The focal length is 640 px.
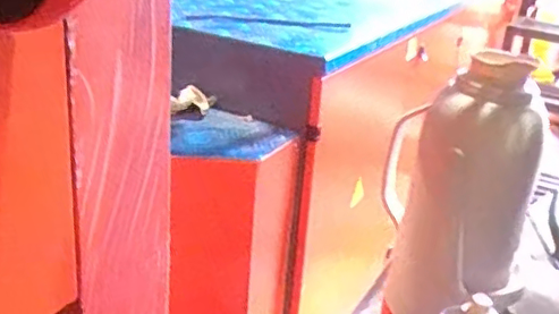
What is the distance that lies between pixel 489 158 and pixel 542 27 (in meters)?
2.15

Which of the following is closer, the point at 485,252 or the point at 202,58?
the point at 485,252

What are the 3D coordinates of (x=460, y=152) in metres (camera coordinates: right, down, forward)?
(0.182, -0.005, 0.636)

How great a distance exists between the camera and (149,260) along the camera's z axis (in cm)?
73.4

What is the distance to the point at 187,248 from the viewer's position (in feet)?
3.68

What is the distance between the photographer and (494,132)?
0.62 meters

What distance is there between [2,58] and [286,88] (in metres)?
0.71

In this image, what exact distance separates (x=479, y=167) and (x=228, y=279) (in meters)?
0.63

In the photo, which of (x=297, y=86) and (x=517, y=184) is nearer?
(x=517, y=184)

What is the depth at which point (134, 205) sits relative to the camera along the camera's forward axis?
0.68m

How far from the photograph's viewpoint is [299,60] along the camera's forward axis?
44.79 inches

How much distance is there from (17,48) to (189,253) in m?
0.67

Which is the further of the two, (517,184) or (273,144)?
(273,144)

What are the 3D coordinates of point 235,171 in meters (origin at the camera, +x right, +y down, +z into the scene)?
(-0.070, 0.023, 1.023)

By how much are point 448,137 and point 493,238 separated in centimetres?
12.0

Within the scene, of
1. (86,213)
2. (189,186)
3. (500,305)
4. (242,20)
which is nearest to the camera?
(86,213)

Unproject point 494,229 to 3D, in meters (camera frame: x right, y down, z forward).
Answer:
(0.226, 0.076, 0.666)

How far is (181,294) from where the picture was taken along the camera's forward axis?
1167mm

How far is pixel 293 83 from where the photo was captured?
1.19m

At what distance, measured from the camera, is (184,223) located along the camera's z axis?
1.09 meters

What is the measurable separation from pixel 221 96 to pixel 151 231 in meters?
0.52

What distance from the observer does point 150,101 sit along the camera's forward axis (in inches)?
25.28

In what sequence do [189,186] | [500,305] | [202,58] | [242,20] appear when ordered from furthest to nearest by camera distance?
1. [242,20]
2. [202,58]
3. [189,186]
4. [500,305]
